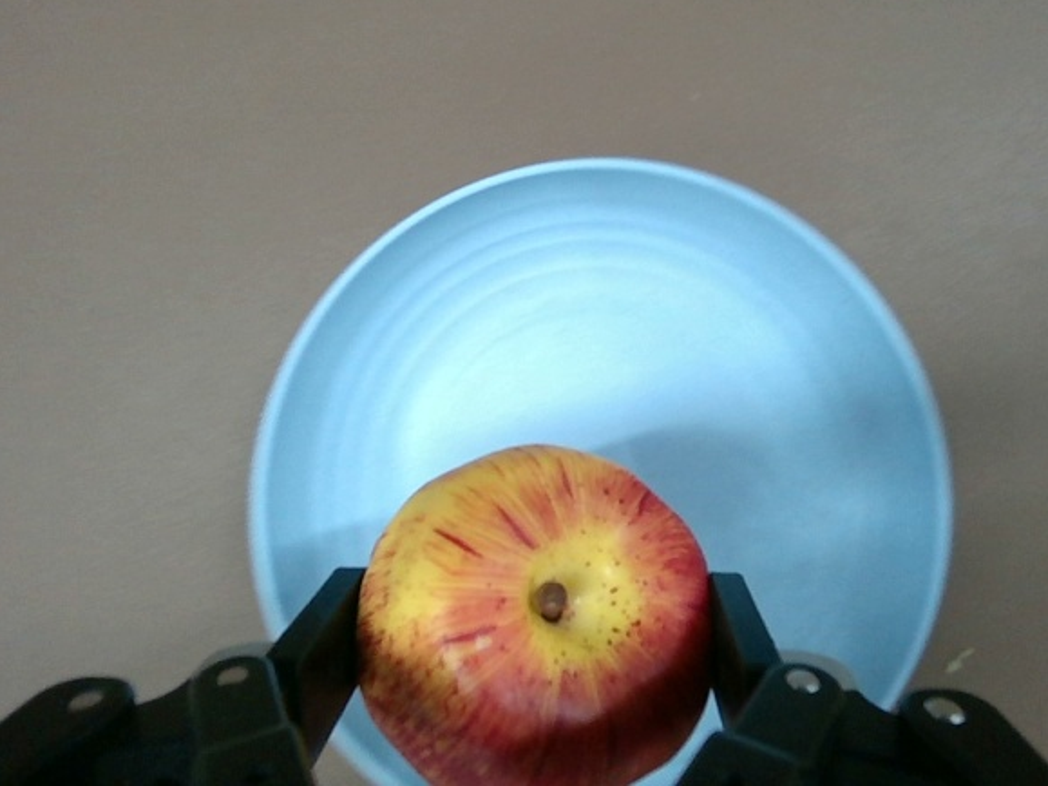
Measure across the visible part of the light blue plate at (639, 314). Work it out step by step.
Actual size: about 19.4 cm
Edge pixels: (278, 377), (945, 454)
Size in pixels = sqrt((945 - 278)^2 + (454 - 377)^2) = 671 px
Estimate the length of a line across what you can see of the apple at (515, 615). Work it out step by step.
Actual size: about 6.5 cm
Edge pixels: (359, 615), (708, 615)
Size in pixels = 708 - 359 = 349 px
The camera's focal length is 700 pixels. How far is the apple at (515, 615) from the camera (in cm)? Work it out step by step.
Depth = focal length * actual size / size in pixels = 700 * 6.5 / 349 = 13.0 cm
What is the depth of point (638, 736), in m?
0.119
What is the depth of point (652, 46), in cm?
24.0
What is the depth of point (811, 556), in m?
0.216
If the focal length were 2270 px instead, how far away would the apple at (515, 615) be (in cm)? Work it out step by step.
Depth = focal length * actual size / size in pixels = 2270 * 6.5 / 349 = 42.3 cm
